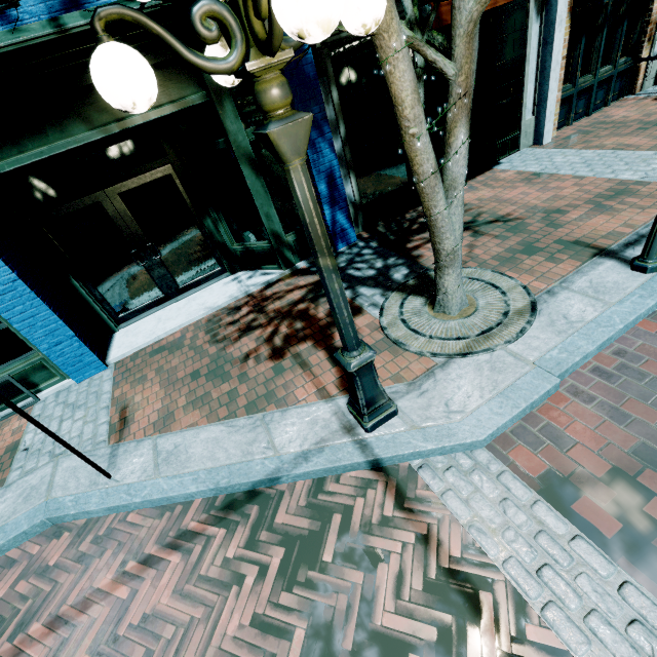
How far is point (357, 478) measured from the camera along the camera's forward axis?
9.85 feet

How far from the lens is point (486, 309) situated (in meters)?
4.01

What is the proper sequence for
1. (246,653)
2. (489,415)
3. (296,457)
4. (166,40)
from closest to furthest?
1. (166,40)
2. (246,653)
3. (489,415)
4. (296,457)

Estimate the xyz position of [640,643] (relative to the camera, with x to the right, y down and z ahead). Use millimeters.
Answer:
(1738, 1756, 1833)

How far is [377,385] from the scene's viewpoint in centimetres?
300

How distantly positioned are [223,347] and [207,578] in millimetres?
2978

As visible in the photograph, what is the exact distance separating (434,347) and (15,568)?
16.0 ft

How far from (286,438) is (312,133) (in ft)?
15.3

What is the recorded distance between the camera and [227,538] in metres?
2.92

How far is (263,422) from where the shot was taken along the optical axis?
3635 millimetres

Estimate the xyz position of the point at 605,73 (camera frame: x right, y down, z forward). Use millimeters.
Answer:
(6869, -6334, 8156)

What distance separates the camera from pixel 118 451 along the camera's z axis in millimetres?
3912

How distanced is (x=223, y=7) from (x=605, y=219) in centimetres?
566

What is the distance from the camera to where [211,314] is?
234 inches

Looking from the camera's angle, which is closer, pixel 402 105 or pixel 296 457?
pixel 402 105

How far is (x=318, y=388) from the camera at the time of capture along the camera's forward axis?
382cm

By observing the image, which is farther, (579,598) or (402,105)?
(402,105)

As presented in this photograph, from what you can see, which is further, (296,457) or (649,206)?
(649,206)

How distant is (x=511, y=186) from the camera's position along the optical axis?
259 inches

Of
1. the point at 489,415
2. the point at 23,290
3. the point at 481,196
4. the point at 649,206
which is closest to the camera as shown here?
the point at 489,415

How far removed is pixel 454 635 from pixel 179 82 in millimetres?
6397

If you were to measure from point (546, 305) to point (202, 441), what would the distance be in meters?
4.22

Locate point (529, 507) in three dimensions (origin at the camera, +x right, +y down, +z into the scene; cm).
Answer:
(150, 134, 246)
